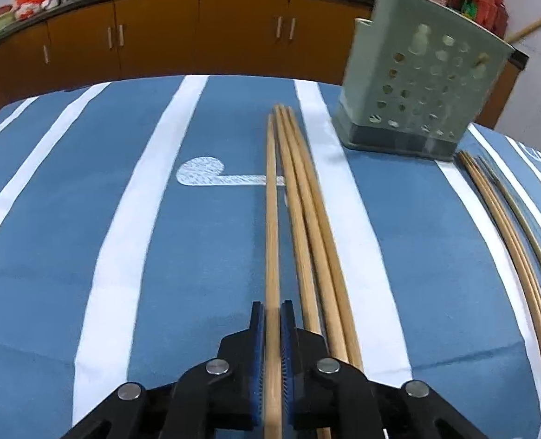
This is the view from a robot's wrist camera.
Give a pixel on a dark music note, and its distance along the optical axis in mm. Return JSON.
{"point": null, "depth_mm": null}
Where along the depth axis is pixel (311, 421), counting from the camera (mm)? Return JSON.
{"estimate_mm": 62}
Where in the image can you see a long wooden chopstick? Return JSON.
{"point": [271, 225]}
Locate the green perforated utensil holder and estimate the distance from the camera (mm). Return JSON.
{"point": [418, 81], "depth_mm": 184}
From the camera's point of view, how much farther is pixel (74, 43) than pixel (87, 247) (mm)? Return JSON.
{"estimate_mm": 767}
